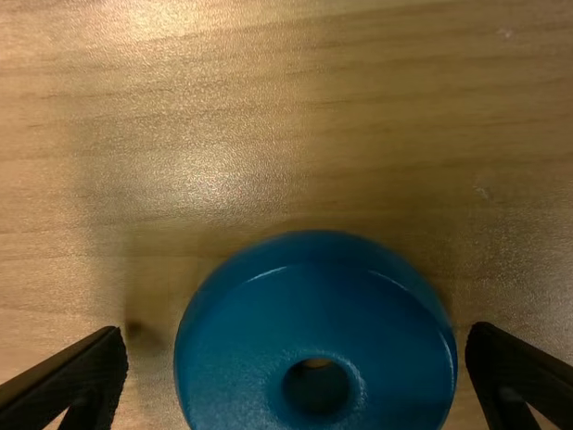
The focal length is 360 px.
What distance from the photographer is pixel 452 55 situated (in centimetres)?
7.9

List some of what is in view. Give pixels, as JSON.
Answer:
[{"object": "dark blue ring", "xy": [315, 309]}]

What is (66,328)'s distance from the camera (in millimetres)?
97

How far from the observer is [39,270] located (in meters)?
0.093

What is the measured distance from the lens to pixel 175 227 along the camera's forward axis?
9.0cm

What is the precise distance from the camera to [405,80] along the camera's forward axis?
81mm

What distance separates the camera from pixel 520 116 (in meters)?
0.082

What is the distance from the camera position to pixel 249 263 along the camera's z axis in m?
0.078

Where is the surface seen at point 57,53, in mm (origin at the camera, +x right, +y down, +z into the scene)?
(-50, -36, 79)

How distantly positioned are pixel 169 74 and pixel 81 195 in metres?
0.036

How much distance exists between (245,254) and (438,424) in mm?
58

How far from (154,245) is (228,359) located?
3.4cm

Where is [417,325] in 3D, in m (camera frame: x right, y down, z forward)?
(0.027, 0.023, 0.075)

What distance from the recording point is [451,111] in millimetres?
82

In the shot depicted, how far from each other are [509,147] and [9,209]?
0.122m
